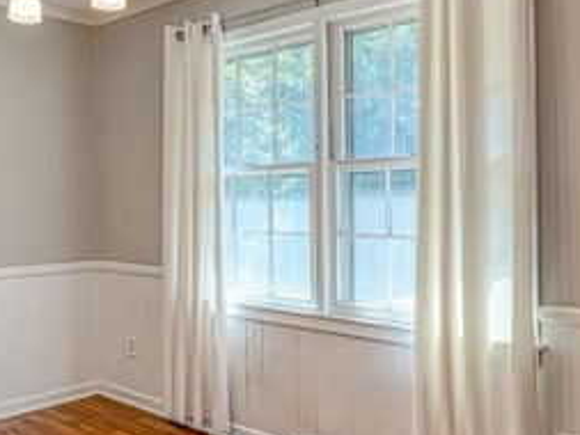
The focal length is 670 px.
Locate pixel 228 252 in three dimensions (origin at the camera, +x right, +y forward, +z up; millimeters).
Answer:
(-367, 3811, -198)

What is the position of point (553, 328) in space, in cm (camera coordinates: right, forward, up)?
(93, 279, -41)

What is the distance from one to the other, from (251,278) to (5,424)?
1667 millimetres

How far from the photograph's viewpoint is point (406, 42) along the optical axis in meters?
3.22

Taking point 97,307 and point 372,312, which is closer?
point 372,312

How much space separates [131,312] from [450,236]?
216 cm

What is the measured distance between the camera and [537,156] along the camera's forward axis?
9.23 feet

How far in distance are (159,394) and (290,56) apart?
214 cm

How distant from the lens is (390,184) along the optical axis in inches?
128

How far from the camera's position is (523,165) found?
275cm

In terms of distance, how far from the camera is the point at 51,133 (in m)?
4.12

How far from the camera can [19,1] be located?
1.96m

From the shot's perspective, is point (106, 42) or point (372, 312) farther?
point (106, 42)

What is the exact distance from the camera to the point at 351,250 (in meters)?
3.41

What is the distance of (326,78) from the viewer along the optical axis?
11.1 feet

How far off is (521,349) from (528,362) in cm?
5

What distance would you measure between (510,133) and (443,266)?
1.88 ft

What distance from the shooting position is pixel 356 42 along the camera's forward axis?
3.37 metres

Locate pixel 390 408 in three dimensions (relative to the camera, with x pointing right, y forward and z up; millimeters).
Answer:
(414, 3208, -852)

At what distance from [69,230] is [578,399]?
115 inches
